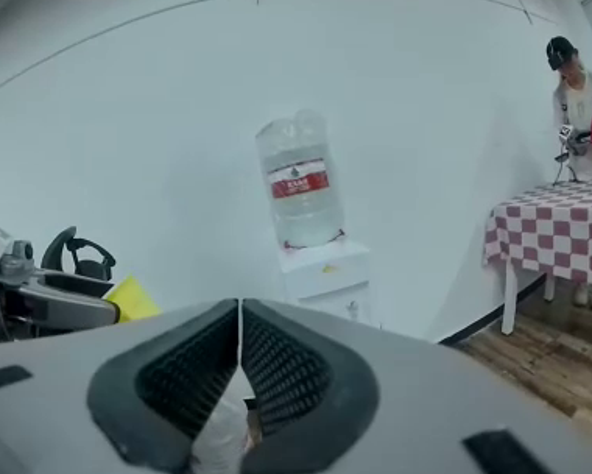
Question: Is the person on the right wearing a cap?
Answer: Yes, the person on the right has a dark cap on.

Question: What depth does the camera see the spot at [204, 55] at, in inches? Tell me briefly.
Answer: The spot at [204, 55] is at a depth of 30.4 inches.

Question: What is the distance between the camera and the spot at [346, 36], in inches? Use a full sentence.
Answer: From where the picture was taken, the spot at [346, 36] is about 34.3 inches away.

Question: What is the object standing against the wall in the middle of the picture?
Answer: It is a white water dispenser with a large clear bottle on top.

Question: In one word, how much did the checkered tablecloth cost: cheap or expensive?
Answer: Unknown

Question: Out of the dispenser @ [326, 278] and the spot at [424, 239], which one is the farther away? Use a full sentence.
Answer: Of the dispenser @ [326, 278] and the spot at [424, 239], the more remote from the camera is the spot at [424, 239].

